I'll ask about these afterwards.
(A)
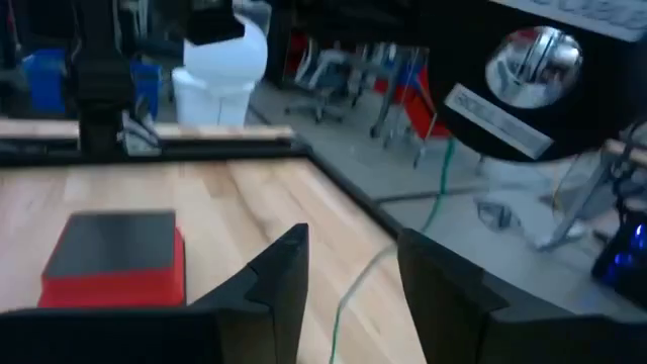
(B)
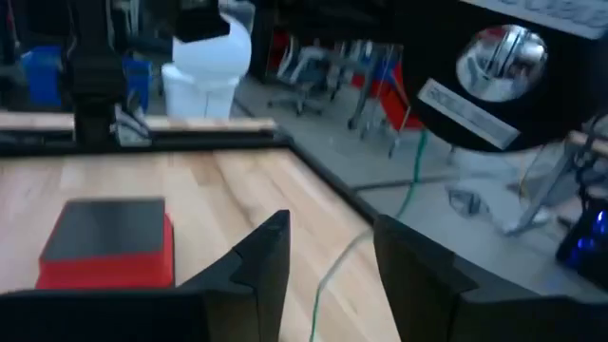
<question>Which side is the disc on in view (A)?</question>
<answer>right</answer>
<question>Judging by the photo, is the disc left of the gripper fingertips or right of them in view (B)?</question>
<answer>right</answer>
